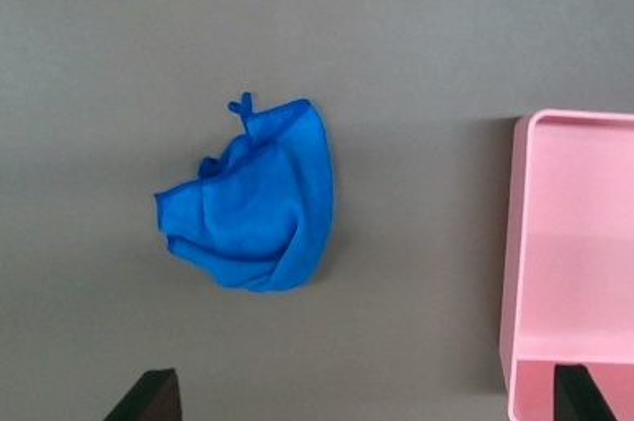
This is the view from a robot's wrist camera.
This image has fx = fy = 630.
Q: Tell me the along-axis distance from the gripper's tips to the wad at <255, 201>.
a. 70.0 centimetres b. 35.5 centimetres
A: b. 35.5 centimetres
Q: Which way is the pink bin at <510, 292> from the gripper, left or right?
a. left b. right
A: b. right
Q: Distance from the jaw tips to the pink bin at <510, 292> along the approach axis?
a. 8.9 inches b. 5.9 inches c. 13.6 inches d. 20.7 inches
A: c. 13.6 inches
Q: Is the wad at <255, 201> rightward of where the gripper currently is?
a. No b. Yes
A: a. No
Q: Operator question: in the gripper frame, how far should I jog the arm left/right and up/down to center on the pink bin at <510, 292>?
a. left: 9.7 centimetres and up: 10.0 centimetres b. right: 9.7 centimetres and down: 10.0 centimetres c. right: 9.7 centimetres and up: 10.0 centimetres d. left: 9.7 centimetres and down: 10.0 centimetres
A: b. right: 9.7 centimetres and down: 10.0 centimetres
